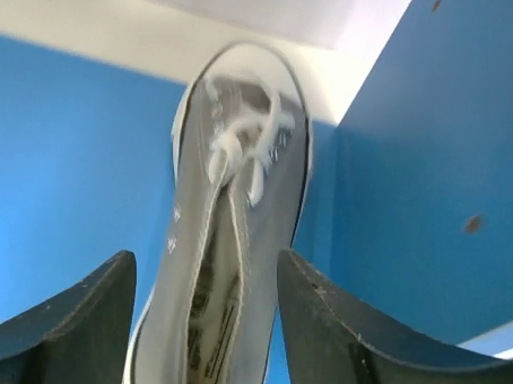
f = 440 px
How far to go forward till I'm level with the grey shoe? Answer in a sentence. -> The grey shoe is 3.1 in ahead.
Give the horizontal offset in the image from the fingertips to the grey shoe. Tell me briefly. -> 0.6 in right, roughly.
